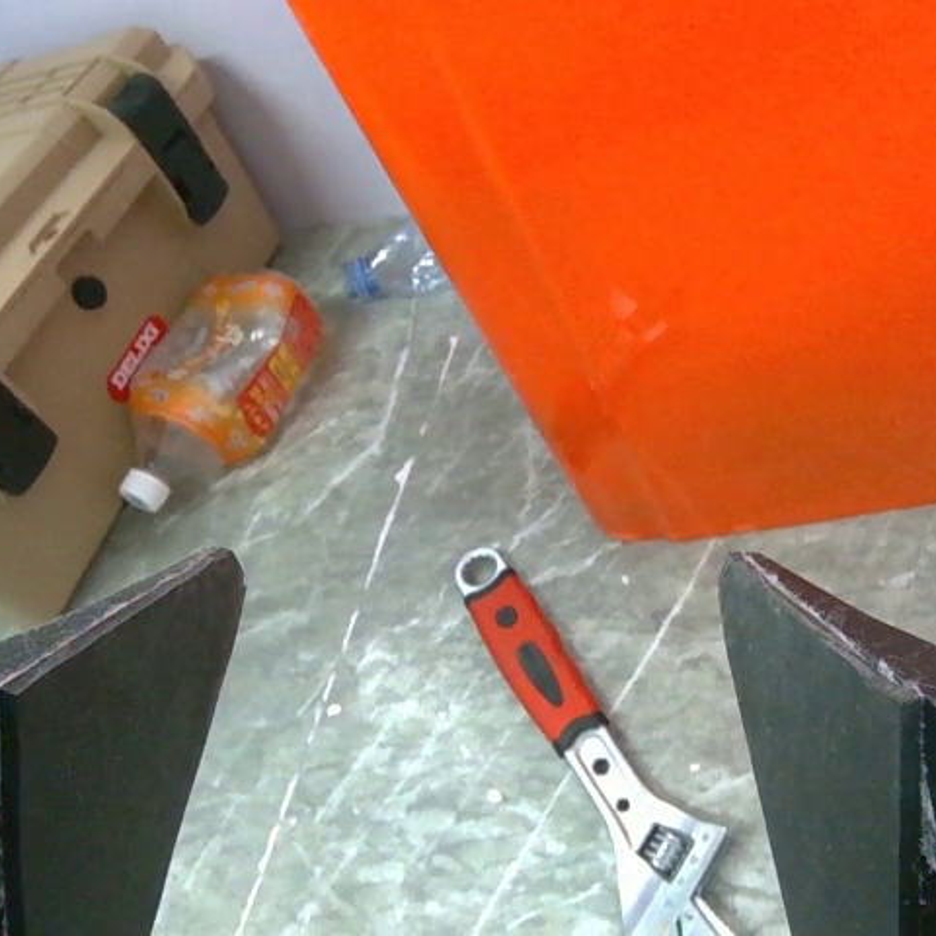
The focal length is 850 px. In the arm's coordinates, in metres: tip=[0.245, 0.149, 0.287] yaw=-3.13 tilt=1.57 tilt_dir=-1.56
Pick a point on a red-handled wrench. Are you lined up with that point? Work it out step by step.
Red-handled wrench: at (665, 843)
Where the gripper would land if lowered straight down: (736, 913)
Gap right in the image ≈ -0.024 m
Gap up in the image ≈ 0.027 m
Image right, in the arm's axes = (cos(yaw), sin(yaw)) = (cos(-3.13), sin(-3.13)) = (-1.000, -0.012)
Image up, in the arm's axes = (-sin(yaw), cos(yaw)) = (0.012, -1.000)
Move = gap right × image right + gap up × image up = -0.024 × (-1.000, -0.012) + 0.027 × (0.012, -1.000) = (0.024, -0.027) m
Target = tip + move = (0.245, 0.149) + (0.024, -0.027) = (0.269, 0.122) m
Length of the move = √(0.024² + (-0.027)²) = 0.036 m
Lined up (within 0.02 m)? 0.036 ≥ 0.02, so no
